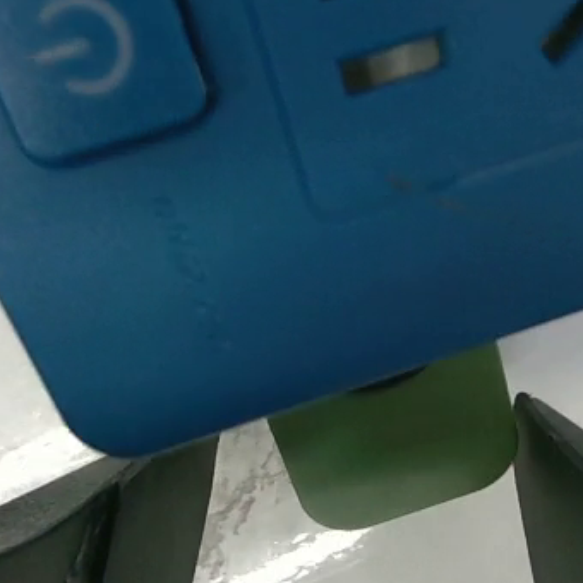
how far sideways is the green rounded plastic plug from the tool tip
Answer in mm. 8 to the right
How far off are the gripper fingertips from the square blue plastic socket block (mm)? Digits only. 106
